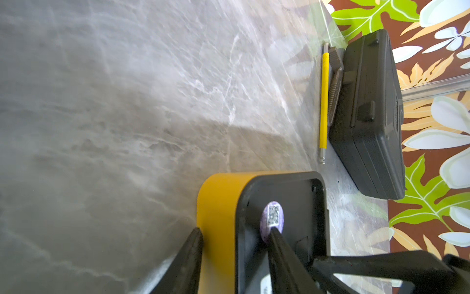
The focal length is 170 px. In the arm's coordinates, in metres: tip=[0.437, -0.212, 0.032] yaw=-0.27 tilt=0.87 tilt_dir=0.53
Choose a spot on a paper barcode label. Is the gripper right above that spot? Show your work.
Paper barcode label: pixel (266, 285)
Where the gripper would land: (234, 238)
Gap right in the image ≈ 0.013 m
Gap up in the image ≈ -0.022 m
Image right, in the arm's axes = (cos(yaw), sin(yaw)) = (cos(-0.27), sin(-0.27)) = (0.964, -0.267)
Image up, in the arm's axes = (-sin(yaw), cos(yaw)) = (0.267, 0.964)
Move = gap right × image right + gap up × image up = 0.013 × (0.964, -0.267) + (-0.022) × (0.267, 0.964) = (0.007, -0.025) m
New position = tip + move = (0.437, -0.212) + (0.007, -0.025) = (0.444, -0.237) m
Distance to move = √(0.007² + (-0.025)²) = 0.026 m
Lined up (within 0.02 m)? 0.026 ≥ 0.02, so no
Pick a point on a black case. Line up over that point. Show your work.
Black case: pixel (366, 128)
Where the gripper would land: (234, 238)
Gap right in the image ≈ 0.202 m
Gap up in the image ≈ 0.085 m
Image right, in the arm's axes = (cos(yaw), sin(yaw)) = (cos(-0.27), sin(-0.27)) = (0.964, -0.267)
Image up, in the arm's axes = (-sin(yaw), cos(yaw)) = (0.267, 0.964)
Move = gap right × image right + gap up × image up = 0.202 × (0.964, -0.267) + 0.085 × (0.267, 0.964) = (0.217, 0.028) m
New position = tip + move = (0.437, -0.212) + (0.217, 0.028) = (0.654, -0.184) m
Distance to move = √(0.217² + 0.028²) = 0.219 m
Lined up already (within 0.02 m)? 0.219 ≥ 0.02, so no
